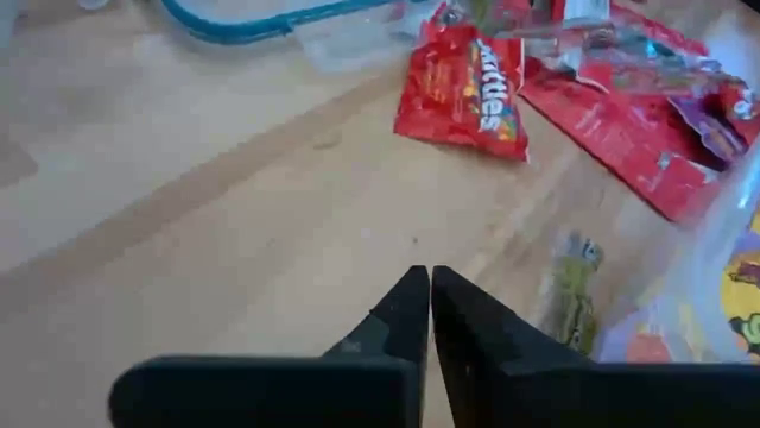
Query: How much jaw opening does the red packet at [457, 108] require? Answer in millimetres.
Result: It measures about 62mm.
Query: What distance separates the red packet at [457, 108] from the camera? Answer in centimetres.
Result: The red packet at [457, 108] sits about 21.2cm away.
